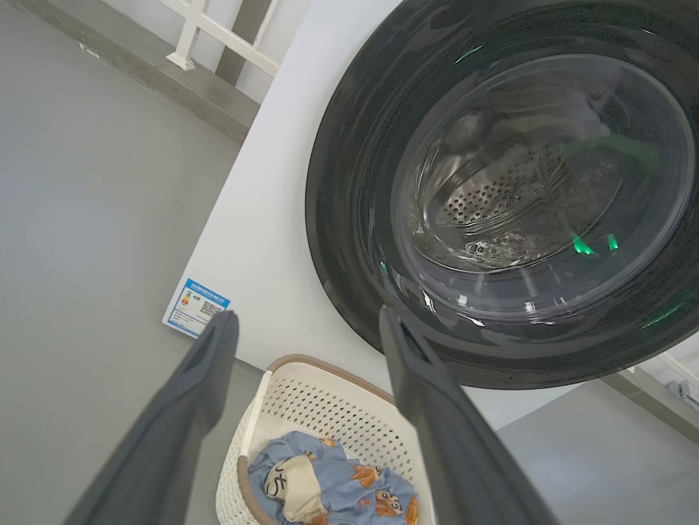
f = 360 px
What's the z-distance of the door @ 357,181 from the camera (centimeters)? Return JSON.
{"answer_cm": 33.4}

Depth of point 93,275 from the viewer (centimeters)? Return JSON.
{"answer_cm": 49.6}

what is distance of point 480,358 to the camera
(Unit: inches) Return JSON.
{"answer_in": 18.0}

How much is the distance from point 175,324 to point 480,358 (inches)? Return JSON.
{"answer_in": 16.1}

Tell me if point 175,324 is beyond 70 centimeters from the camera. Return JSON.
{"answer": false}

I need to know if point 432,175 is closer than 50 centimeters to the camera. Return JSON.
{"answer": true}

